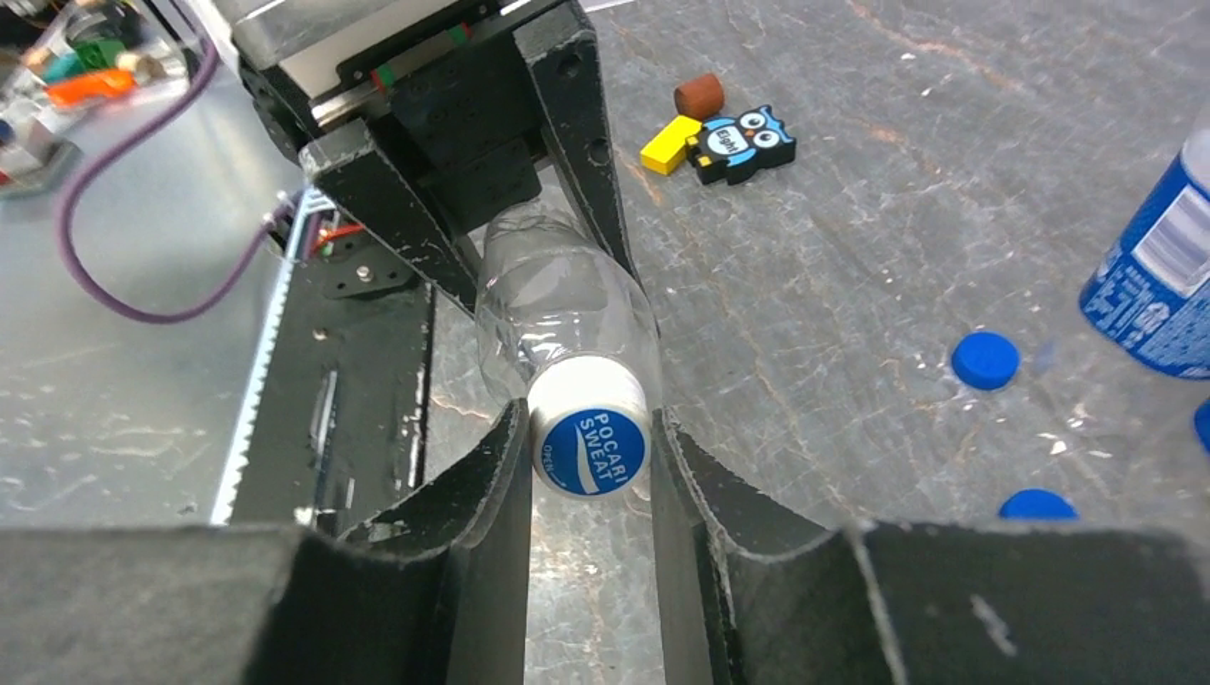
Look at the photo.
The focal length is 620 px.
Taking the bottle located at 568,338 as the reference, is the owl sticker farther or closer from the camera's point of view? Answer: farther
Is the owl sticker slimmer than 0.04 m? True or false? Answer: False
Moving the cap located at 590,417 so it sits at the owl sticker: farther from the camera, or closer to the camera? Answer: farther
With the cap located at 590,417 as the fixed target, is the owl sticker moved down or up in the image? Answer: down
